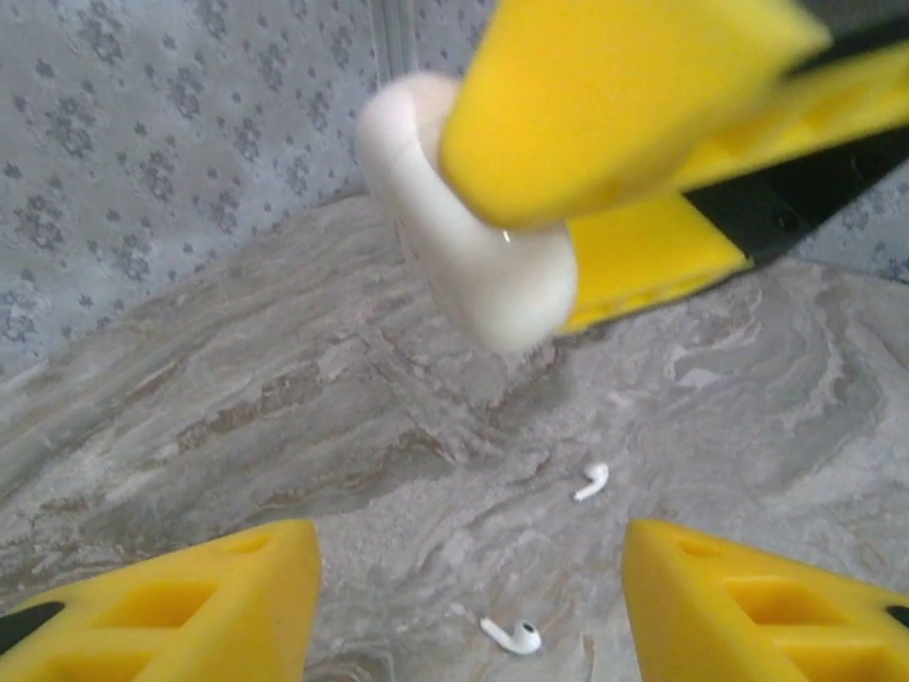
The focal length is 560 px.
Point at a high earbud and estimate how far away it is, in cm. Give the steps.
Pixel: (526, 640)
Edge pixels: (489, 635), (540, 639)
Span in pixels = √((540 − 489)² + (639 − 635)²) = 51 px
Actual span ≈ 2.7 cm
Distance from the camera = focal length × actual span ÷ span in pixels = 560 × 2.7 ÷ 51 = 29.6 cm
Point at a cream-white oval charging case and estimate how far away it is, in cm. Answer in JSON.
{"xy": [506, 284], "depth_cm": 8.1}
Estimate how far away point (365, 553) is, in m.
0.33
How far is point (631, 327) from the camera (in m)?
0.49
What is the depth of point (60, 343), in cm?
52.4
